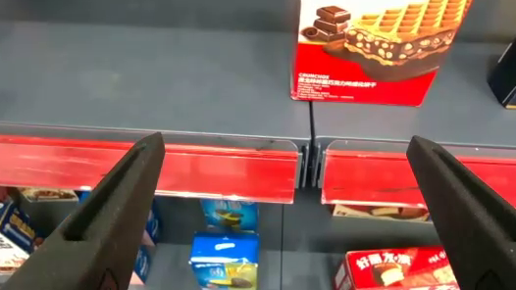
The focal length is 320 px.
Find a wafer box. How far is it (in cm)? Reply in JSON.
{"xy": [379, 23], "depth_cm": 19.4}
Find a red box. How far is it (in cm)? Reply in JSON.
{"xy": [387, 277], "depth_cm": 45.5}
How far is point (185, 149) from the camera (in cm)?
21.9
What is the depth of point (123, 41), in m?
0.30
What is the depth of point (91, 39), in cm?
30.1
